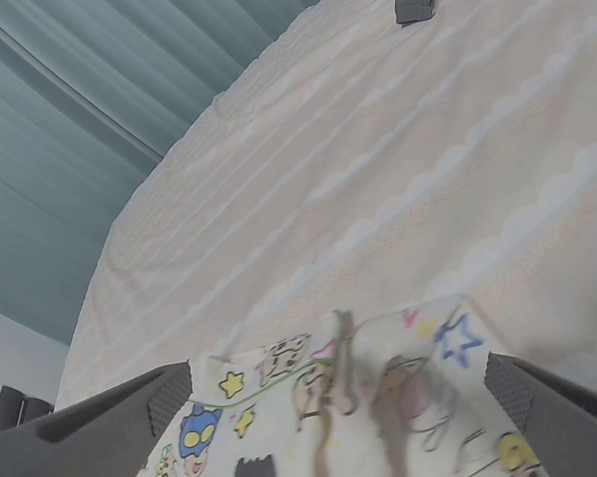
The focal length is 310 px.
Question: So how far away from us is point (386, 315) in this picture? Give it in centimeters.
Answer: The depth is 18.6 cm.

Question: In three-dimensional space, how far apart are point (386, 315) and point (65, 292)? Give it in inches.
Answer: Looks like 87.9 in.

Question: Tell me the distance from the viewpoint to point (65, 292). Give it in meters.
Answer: The depth is 1.770 m.

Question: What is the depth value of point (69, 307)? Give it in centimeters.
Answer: 183.4 cm from the camera.

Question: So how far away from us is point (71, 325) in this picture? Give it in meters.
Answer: Point (71, 325) sits about 1.922 m away.

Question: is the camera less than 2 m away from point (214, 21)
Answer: Yes

